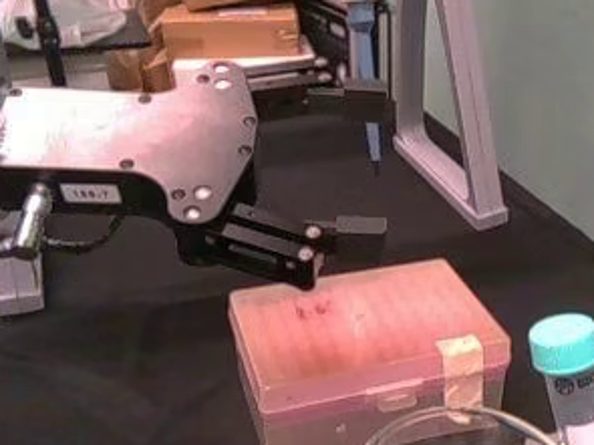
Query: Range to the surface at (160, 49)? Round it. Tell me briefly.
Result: 176 centimeters, roughly.
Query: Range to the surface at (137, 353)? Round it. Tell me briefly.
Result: 45 centimeters, roughly.
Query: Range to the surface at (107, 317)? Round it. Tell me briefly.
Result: 48 centimeters, roughly.
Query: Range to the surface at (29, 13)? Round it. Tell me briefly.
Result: 117 centimeters, roughly.
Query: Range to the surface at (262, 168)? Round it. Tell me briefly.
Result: 67 centimeters, roughly.
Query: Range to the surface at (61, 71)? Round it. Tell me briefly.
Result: 116 centimeters, roughly.
